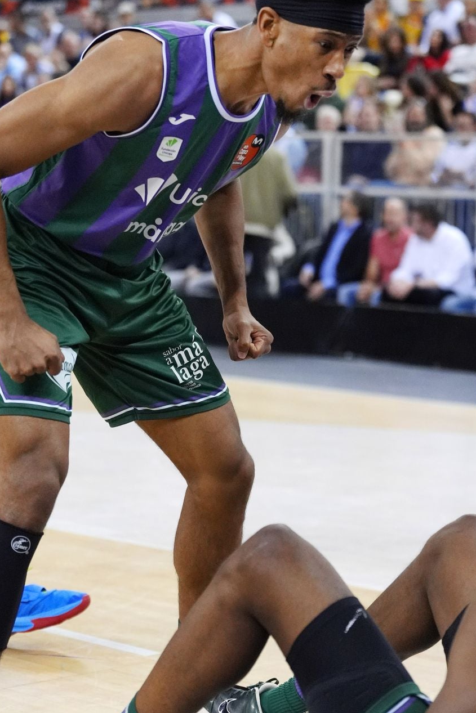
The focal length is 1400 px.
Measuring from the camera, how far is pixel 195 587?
321 cm

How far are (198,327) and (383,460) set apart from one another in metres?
5.50

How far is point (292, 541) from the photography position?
2.21 meters

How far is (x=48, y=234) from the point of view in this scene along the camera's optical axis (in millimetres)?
2944

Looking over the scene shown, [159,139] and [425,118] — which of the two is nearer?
[159,139]

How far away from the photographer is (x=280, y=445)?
7.05m

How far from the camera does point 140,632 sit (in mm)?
3934

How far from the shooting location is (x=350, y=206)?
11374 millimetres

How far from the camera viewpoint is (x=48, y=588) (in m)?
4.32

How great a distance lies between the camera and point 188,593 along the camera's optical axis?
10.6ft

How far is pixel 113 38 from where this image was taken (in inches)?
107

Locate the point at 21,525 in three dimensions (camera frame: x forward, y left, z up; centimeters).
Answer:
(268, 41, -32)

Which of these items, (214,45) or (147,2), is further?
(147,2)

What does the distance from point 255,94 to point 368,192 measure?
880 cm

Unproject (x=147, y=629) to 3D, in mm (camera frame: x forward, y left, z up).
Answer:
(3967, 255, -774)

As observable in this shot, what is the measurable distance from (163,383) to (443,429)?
481cm

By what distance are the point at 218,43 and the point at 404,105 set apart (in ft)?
32.2

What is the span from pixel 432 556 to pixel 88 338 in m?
0.89

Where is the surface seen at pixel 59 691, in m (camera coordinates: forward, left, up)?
(3.45, 0.44, -0.83)

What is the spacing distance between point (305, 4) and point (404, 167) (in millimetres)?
8744

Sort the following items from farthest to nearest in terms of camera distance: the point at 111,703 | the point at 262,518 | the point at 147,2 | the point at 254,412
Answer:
the point at 147,2
the point at 254,412
the point at 262,518
the point at 111,703

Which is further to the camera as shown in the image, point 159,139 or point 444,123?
point 444,123

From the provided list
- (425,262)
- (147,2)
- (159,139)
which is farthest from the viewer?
(147,2)
